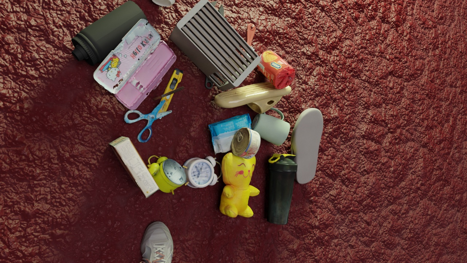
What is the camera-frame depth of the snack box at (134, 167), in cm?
83.5
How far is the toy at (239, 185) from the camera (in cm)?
100.8
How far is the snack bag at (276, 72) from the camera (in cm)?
104.7
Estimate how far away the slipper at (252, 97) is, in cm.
104.6
